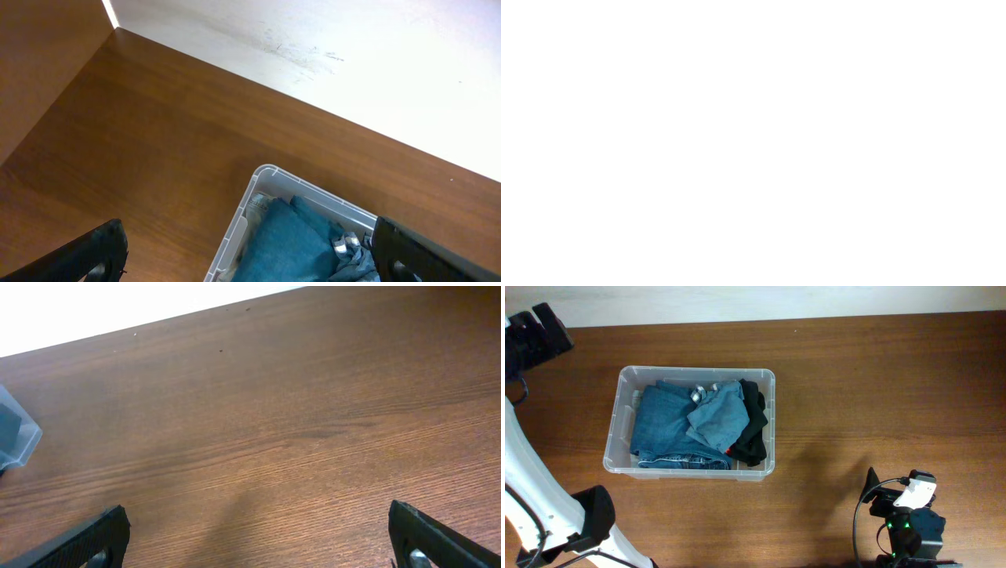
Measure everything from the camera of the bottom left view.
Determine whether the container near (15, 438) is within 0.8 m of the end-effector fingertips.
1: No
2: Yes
2

